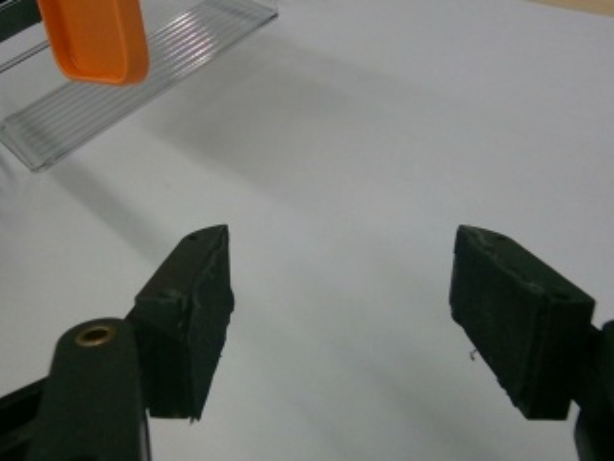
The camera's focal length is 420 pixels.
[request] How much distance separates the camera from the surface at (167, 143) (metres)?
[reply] approximately 0.301 m
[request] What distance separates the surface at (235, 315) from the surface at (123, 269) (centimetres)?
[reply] approximately 7.8 cm
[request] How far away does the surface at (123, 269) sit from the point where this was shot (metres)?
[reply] approximately 0.241 m
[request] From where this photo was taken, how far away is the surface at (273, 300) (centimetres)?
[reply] approximately 21.4 cm
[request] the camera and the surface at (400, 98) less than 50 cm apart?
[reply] yep
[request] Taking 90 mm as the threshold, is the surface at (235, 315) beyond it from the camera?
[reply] yep
